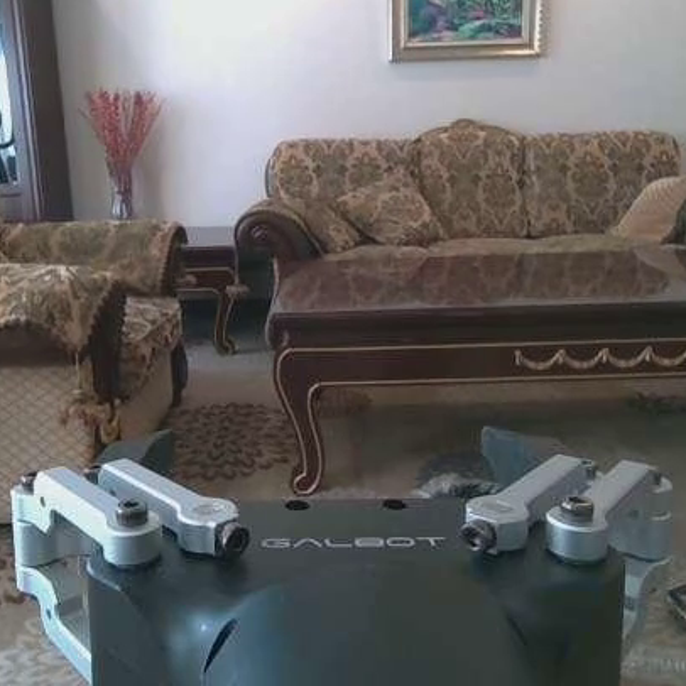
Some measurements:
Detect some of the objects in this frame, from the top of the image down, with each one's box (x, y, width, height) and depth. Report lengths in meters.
1. vase with red flowers: [81, 90, 81, 130], 3.509 m
2. throw pillow: [336, 172, 108, 73], 3.133 m
3. throw pillow: [282, 199, 81, 54], 2.938 m
4. wooden side table: [177, 226, 71, 129], 2.923 m

